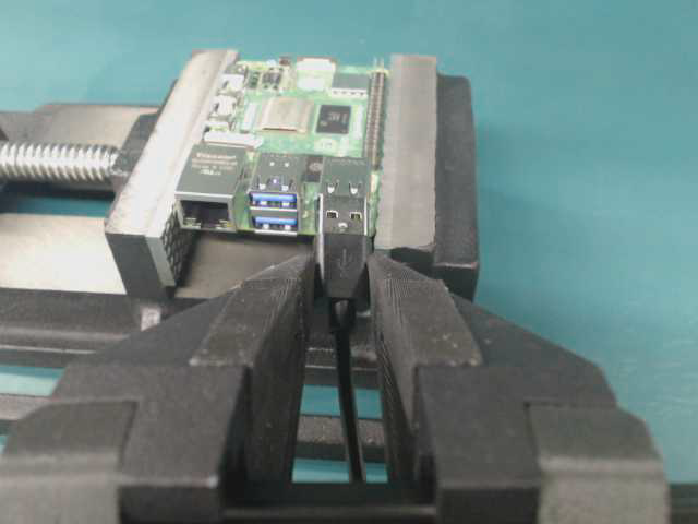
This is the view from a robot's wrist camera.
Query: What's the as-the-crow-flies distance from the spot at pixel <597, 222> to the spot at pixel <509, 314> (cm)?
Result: Looks like 6.1 cm.
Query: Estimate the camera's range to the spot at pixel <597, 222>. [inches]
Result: 10.8 in from the camera.
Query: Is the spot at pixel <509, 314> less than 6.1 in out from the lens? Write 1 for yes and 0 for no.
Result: 0
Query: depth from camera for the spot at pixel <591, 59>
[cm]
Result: I'd say 34.7 cm.
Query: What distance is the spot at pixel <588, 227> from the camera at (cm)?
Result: The spot at pixel <588, 227> sits about 27.3 cm away.
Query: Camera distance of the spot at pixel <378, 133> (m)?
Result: Depth: 0.219 m.
